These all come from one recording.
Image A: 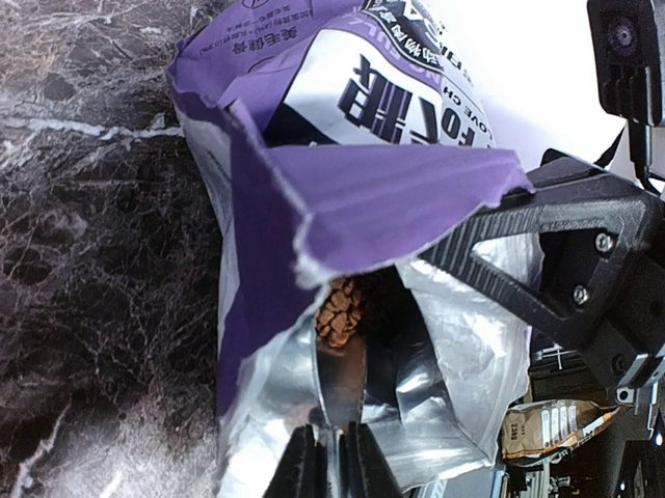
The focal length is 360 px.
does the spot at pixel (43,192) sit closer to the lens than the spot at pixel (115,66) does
yes
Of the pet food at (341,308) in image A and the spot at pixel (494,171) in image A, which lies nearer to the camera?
spot at pixel (494,171) in image A
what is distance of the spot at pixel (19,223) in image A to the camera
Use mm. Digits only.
102
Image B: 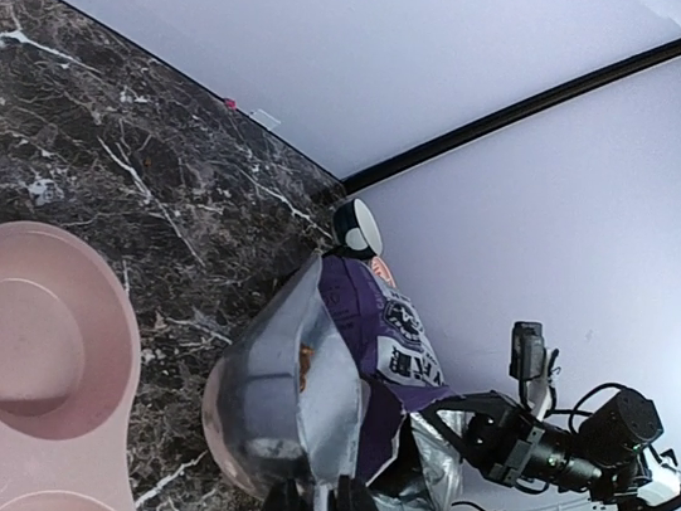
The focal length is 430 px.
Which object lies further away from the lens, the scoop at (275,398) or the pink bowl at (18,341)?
pink bowl
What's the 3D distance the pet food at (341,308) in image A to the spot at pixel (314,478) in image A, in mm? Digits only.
98
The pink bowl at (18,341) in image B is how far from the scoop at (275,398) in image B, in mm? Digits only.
217
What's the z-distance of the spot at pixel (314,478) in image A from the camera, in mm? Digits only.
69
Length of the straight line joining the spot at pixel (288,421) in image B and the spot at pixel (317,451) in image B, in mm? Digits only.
10
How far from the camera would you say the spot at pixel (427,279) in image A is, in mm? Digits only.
123
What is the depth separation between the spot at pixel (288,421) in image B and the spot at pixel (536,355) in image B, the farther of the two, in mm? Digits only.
278
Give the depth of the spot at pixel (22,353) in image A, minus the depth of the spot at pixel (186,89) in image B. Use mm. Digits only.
-422
